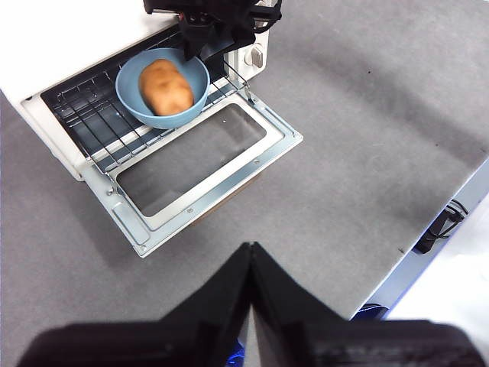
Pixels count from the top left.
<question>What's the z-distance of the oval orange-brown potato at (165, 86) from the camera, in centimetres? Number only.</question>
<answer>45</answer>
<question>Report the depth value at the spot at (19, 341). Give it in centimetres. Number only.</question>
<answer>43</answer>
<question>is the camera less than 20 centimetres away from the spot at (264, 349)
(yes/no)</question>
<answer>yes</answer>
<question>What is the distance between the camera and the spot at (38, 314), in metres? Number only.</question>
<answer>0.45</answer>
